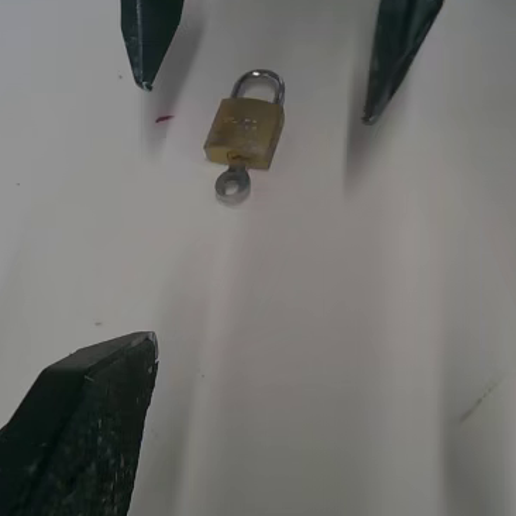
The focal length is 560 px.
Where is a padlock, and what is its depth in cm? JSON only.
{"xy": [247, 127], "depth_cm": 19.3}
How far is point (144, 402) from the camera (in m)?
0.097
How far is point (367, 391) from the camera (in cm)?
16.7
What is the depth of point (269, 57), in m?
0.218
